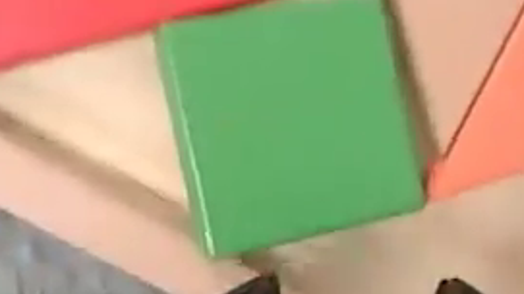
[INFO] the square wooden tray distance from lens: 6in
